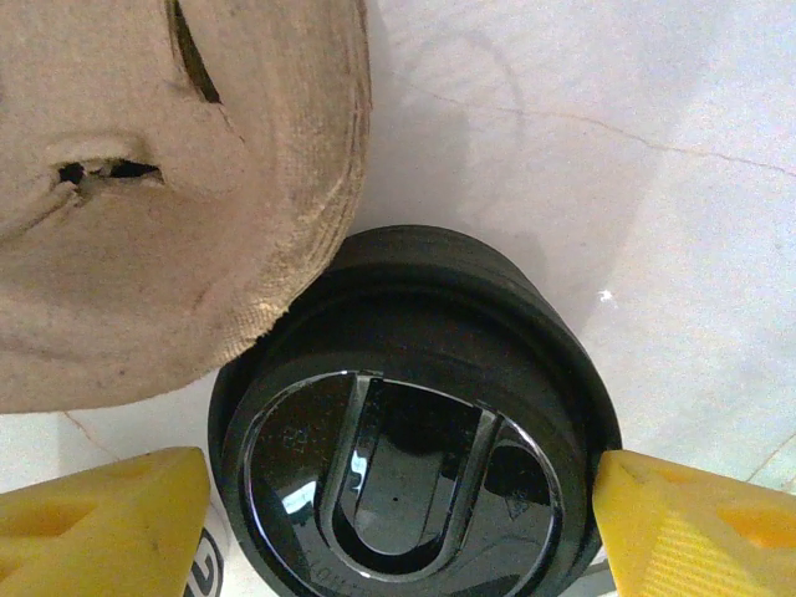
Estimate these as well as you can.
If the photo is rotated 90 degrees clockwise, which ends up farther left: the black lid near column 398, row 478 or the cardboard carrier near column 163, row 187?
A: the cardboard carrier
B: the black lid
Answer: B
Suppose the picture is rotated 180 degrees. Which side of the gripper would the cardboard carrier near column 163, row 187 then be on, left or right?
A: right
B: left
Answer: A
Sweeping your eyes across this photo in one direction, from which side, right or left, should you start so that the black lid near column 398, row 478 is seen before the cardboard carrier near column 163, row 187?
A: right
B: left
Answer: A
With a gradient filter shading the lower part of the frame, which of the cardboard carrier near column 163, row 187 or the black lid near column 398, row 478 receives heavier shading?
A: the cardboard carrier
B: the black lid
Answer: B
